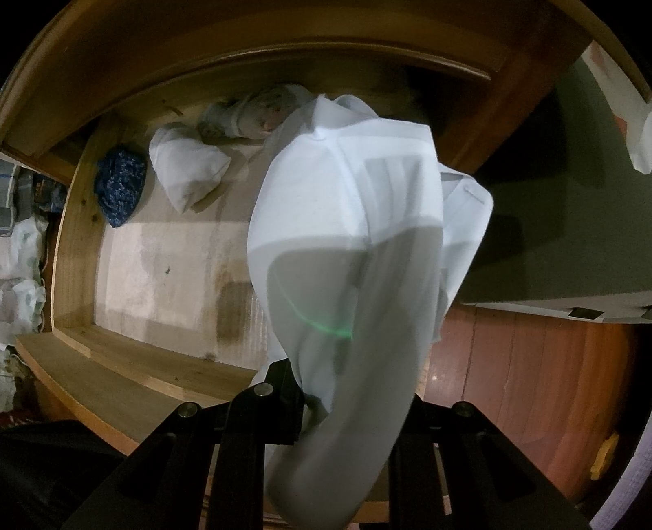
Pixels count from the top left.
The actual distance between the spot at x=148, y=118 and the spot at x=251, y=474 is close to 15 in.
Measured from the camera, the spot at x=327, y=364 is 3 in away.
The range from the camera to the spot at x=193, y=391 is 5 in.
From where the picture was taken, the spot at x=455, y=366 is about 19 in away.
